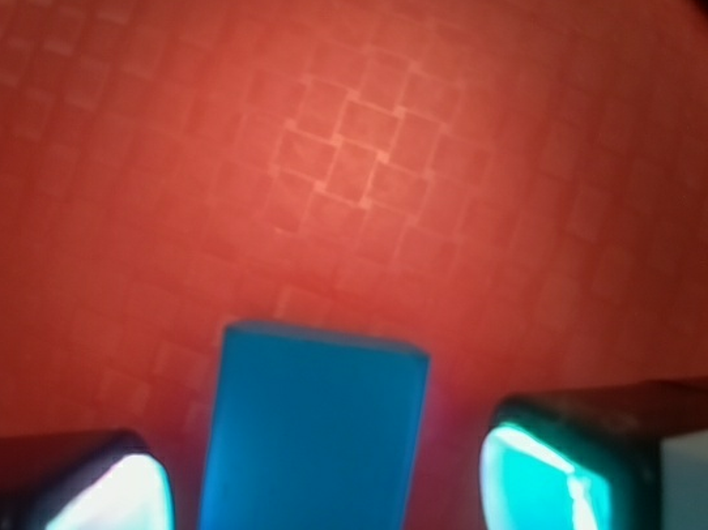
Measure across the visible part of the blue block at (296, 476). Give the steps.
Real size ~ 3.3 cm
Edges: (205, 464), (410, 493)
Apparent size = sqrt((410 - 205)**2 + (493 - 464)**2) = 207 px
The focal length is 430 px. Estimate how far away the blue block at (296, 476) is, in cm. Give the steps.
Depth = focal length * real size / apparent size = 430 * 3.3 / 207 = 6.9 cm
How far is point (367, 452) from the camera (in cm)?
6.8
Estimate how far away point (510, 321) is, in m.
0.09
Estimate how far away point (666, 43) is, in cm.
8.3
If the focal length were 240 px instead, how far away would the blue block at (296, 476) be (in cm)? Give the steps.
Depth = focal length * real size / apparent size = 240 * 3.3 / 207 = 3.8 cm
